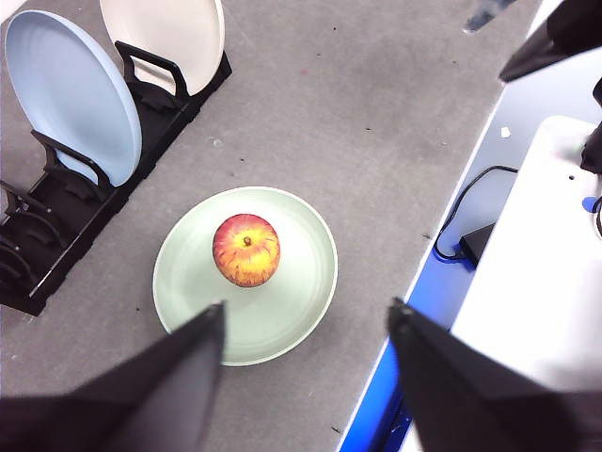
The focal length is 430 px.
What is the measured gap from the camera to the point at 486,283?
442mm

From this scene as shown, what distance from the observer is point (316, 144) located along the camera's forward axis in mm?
544

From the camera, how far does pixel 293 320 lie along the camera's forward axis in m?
0.45

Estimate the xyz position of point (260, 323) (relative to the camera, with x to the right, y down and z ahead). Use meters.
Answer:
(-0.051, 0.103, 0.455)

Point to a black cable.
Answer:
(462, 196)

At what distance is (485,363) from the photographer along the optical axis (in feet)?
0.30

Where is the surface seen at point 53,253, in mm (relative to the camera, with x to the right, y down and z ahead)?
(-297, 32, 501)

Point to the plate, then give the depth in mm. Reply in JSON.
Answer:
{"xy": [301, 273], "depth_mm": 472}

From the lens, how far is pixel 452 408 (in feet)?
0.29

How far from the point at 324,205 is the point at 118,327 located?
268mm

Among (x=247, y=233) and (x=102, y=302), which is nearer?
(x=247, y=233)

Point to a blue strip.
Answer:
[395, 396]

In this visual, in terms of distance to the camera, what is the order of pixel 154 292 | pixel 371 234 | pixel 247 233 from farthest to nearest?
1. pixel 371 234
2. pixel 154 292
3. pixel 247 233

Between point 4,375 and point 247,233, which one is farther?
point 4,375

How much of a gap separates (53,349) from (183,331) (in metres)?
0.45

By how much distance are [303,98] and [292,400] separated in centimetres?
37.9

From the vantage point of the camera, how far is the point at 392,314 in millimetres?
130

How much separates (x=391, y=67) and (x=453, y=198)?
0.21 meters

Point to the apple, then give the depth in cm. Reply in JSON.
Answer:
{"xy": [246, 249], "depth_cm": 40.8}

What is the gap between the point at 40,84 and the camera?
513 millimetres

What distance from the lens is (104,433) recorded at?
0.220 ft
